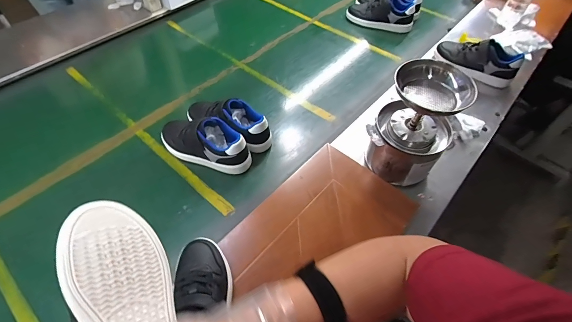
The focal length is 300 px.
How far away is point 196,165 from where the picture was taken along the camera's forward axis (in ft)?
2.250

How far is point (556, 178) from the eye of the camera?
1.548m

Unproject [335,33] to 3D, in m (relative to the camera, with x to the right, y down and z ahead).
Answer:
(0.173, -0.449, 1.067)

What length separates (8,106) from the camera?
796 mm

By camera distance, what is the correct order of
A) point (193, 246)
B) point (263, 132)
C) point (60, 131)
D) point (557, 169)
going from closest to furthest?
point (193, 246) < point (263, 132) < point (60, 131) < point (557, 169)

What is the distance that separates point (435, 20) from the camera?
1.128 meters

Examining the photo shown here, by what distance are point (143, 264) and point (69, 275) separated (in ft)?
0.195

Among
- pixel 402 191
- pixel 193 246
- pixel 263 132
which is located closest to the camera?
pixel 193 246

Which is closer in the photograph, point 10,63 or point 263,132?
point 263,132

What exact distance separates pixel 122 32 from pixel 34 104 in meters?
0.408

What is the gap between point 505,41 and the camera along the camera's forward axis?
106.1 centimetres

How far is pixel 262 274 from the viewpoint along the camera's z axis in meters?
0.512

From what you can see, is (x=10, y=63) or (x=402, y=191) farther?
(x=10, y=63)

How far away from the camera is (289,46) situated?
0.991 metres

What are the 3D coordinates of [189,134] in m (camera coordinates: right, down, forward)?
(-0.204, -0.056, 0.640)

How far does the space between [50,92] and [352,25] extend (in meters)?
0.987

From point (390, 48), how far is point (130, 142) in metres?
0.903

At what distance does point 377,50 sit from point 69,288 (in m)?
1.017

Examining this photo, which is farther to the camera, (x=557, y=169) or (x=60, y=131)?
(x=557, y=169)

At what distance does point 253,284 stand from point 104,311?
0.267 meters

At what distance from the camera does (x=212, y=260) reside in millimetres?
484

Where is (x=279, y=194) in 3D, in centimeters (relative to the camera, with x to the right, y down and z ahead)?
(-1.2, 6.8, 60.8)

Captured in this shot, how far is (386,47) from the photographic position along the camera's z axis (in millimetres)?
1088
